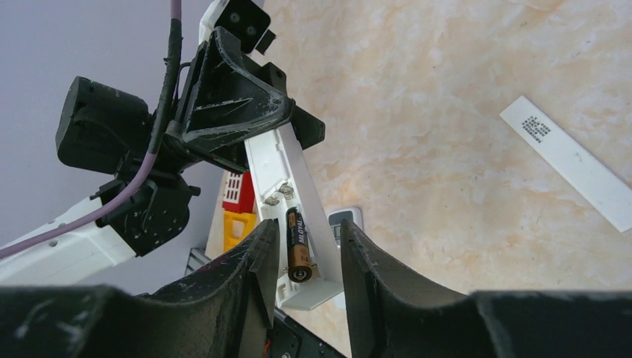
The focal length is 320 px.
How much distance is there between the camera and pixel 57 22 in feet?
1.772

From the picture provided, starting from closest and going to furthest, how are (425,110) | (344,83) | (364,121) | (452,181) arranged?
(452,181), (425,110), (364,121), (344,83)

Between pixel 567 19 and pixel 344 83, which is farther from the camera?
pixel 344 83

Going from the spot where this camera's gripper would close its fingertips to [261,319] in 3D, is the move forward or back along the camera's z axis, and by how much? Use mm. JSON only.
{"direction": "back", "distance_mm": 45}

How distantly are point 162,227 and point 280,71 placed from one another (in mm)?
189

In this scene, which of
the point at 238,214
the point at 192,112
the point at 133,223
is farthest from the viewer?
the point at 238,214

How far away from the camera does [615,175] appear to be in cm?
27.4

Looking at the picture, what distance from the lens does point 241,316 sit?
0.076m

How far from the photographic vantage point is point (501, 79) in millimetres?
352

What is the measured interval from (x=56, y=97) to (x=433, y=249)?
2.151 ft

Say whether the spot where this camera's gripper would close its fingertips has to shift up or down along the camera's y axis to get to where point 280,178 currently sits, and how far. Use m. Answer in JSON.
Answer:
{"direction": "up", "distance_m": 0.022}

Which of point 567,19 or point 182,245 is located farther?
point 182,245

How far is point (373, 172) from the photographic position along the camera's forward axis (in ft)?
1.476

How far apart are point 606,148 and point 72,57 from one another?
2.507 feet

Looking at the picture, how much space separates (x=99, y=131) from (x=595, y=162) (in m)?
0.424

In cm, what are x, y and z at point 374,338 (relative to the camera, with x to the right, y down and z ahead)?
(1.2, 3.3, 6.6)

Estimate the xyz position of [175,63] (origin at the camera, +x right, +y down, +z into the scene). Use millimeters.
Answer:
(-95, -80, 216)

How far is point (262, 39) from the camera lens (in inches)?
11.86

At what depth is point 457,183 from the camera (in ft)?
1.205

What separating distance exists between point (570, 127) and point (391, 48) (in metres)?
0.251

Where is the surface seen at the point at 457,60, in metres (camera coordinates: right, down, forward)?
(0.173, -0.147, 0.390)

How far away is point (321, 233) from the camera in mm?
156

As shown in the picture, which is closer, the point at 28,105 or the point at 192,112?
the point at 192,112

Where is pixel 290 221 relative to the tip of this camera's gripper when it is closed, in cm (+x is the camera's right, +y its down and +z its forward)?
(-0.8, -0.1, 0.5)

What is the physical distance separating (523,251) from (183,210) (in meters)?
0.337

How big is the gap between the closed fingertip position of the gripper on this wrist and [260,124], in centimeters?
7.3

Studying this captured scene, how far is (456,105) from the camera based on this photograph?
0.382 m
